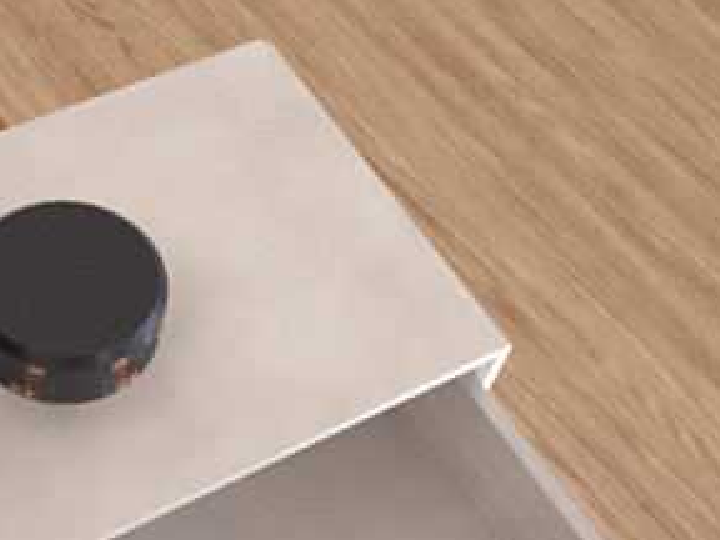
dist the can located at x=63, y=301 to point x=408, y=288 = 16.3 centimeters
estimated 3D distance, point x=351, y=243 to point x=241, y=203 = 5.3 centimeters
point x=581, y=36 → point x=413, y=516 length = 174.8 centimeters
